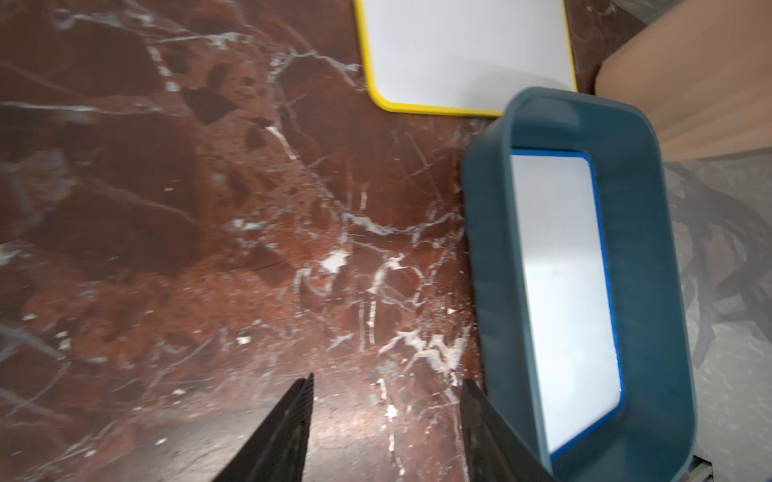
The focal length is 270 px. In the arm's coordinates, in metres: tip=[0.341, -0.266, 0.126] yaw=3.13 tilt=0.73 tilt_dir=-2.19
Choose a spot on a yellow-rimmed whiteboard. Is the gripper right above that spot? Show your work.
Yellow-rimmed whiteboard: pixel (451, 56)
Going straight down, the gripper lands at: (312, 329)
Gap right in the image ≈ 0.128 m
Gap up in the image ≈ 0.239 m
Image right, in the arm's axes = (cos(yaw), sin(yaw)) = (cos(3.13), sin(3.13)) = (-1.000, 0.012)
Image up, in the arm's axes = (-sin(yaw), cos(yaw)) = (-0.012, -1.000)
Move = gap right × image right + gap up × image up = 0.128 × (-1.000, 0.012) + 0.239 × (-0.012, -1.000) = (-0.131, -0.237) m
New position = tip + move = (0.341, -0.266) + (-0.131, -0.237) = (0.210, -0.503) m
Distance to move = √((-0.131)² + (-0.237)²) = 0.271 m
Lined up (within 0.02 m)? 0.271 ≥ 0.02, so no
